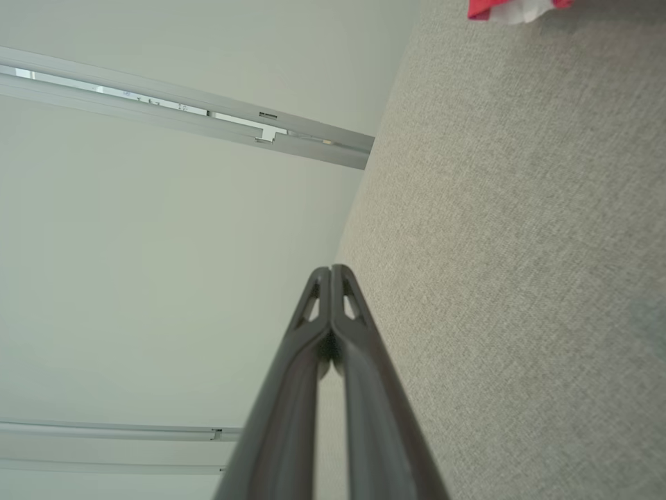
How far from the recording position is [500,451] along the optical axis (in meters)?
0.166

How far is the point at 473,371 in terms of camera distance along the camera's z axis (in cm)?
18.6

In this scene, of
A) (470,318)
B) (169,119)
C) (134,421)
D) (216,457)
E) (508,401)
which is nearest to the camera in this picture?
(508,401)

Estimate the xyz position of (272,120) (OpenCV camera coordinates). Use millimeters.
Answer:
(-124, -261, 679)

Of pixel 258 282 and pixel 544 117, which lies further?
pixel 258 282

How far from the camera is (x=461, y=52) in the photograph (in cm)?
24.4

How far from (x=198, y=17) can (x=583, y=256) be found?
0.685m

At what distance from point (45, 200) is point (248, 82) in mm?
501

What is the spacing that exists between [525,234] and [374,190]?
0.214 meters

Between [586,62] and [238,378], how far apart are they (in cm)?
109.6

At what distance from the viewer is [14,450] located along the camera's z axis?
1.069 m

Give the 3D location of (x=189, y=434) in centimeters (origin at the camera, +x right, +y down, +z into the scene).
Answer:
(-49.3, 63.4, 113.3)

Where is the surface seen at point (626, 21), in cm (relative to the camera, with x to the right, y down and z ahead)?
(11.8, -9.2, 13.4)

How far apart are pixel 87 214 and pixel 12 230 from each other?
0.179m

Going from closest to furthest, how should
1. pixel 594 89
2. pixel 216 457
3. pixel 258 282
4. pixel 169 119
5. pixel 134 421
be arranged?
1. pixel 594 89
2. pixel 169 119
3. pixel 258 282
4. pixel 134 421
5. pixel 216 457

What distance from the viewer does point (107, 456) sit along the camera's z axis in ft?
3.775

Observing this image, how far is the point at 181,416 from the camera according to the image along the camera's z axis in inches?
42.97

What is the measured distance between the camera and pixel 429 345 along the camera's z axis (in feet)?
0.735

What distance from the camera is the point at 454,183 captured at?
0.737 feet

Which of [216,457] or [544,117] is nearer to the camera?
[544,117]

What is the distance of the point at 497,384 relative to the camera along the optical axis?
17.1 cm

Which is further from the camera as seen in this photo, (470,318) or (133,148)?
(133,148)

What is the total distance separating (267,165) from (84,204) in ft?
1.321
